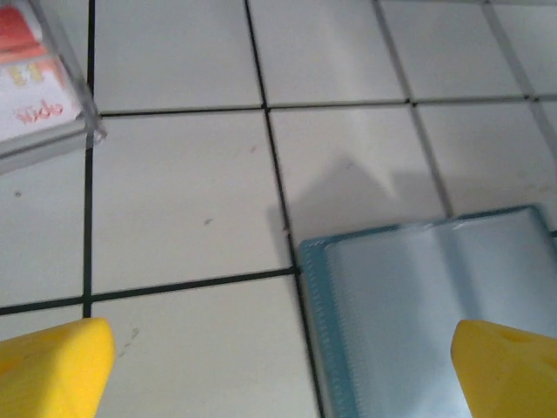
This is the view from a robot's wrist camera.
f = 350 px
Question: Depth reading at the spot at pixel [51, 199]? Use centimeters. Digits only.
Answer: 17.0

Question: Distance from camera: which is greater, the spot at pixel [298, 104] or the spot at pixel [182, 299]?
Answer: spot at pixel [298, 104]

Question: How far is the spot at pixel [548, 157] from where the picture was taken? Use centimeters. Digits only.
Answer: 23.3

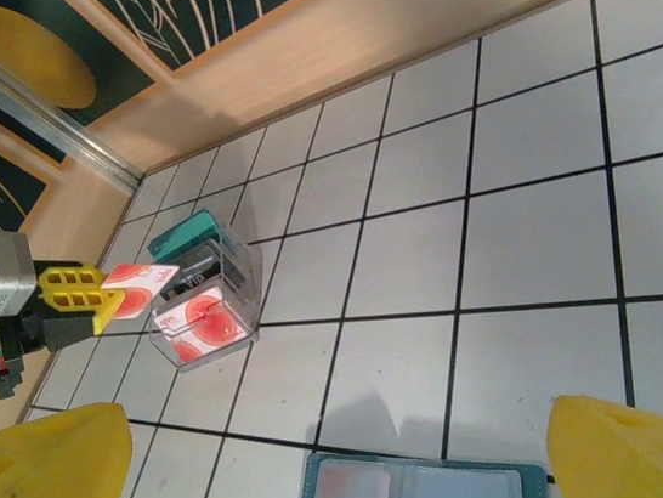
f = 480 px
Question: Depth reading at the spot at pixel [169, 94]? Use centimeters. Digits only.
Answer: 70.1

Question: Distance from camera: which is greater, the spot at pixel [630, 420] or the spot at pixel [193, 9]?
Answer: spot at pixel [193, 9]

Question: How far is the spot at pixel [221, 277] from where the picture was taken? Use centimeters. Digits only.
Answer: 43.6

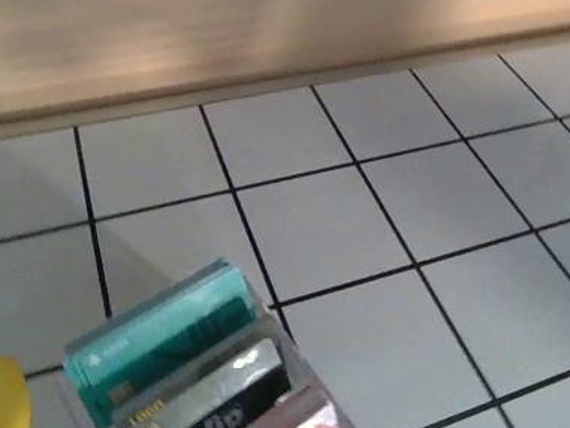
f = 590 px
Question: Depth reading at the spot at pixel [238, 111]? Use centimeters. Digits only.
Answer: 48.9

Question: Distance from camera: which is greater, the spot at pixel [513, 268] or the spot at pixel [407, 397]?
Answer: spot at pixel [513, 268]

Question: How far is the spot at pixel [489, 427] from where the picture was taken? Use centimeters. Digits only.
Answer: 33.6

